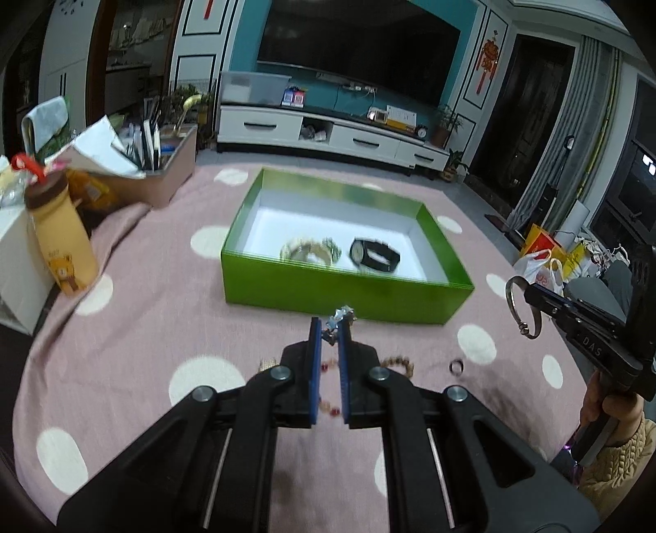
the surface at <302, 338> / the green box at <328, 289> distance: 59 millimeters
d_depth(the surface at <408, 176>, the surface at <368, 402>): 2097 millimeters
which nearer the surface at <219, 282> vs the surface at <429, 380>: The surface at <429, 380>
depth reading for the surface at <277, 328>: 250 millimeters
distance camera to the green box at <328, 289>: 243 millimeters
